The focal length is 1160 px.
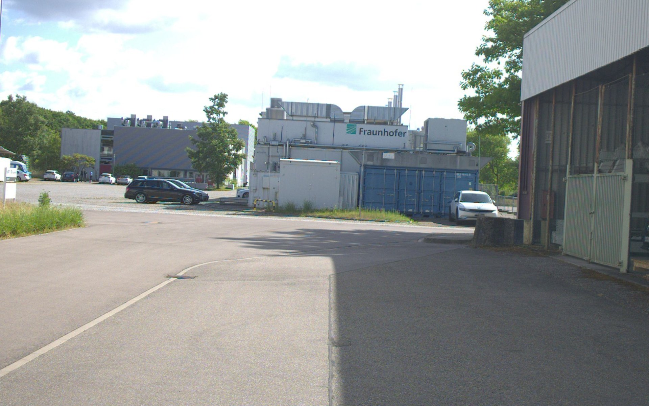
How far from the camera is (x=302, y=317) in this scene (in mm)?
13490

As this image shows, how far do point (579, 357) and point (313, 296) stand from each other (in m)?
5.77

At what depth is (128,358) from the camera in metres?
10.0

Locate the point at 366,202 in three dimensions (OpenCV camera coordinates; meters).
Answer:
(2.36, 0.19, 62.11)

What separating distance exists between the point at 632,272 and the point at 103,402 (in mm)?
14821

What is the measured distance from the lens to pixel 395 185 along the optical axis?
59755 millimetres

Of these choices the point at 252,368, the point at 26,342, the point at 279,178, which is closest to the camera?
the point at 252,368

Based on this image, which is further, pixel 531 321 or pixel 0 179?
pixel 0 179

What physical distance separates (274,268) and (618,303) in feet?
23.6

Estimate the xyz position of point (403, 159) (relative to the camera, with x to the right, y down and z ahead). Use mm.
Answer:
(4186, -2005, 59714)

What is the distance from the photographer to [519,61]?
1690 inches

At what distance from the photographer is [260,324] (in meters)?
12.6

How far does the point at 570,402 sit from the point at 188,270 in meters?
12.5

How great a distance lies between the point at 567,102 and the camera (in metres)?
31.2

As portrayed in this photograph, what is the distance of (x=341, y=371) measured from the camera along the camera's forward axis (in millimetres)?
9479

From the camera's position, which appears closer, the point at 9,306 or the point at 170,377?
the point at 170,377

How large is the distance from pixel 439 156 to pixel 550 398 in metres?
51.5

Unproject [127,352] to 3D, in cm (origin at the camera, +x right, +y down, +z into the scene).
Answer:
(-174, 137, 1039)

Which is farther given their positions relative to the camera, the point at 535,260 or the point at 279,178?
the point at 279,178

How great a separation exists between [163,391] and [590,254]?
17.6 meters

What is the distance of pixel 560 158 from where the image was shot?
28.3 m

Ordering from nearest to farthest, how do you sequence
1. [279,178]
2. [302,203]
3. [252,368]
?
[252,368] → [302,203] → [279,178]

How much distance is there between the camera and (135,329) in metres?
12.1
